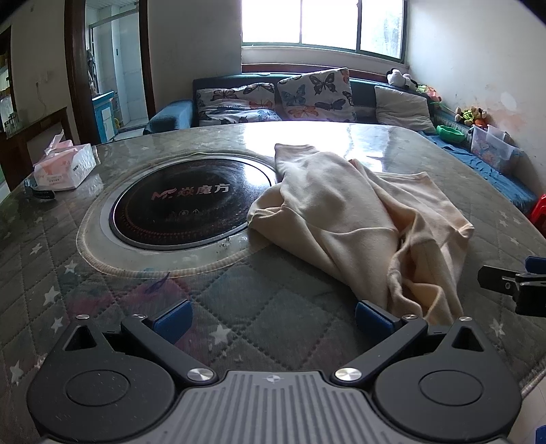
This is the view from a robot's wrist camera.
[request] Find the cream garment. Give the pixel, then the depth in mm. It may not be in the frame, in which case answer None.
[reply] <355, 219>, 213 mm
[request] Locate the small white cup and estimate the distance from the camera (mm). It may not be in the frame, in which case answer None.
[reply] None
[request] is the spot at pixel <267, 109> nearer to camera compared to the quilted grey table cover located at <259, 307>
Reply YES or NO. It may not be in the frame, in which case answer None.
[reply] NO
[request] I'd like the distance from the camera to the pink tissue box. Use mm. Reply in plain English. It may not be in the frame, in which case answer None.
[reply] 350 mm from the camera.
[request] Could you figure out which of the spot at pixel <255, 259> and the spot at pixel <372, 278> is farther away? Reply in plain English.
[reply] The spot at pixel <255, 259> is further away.
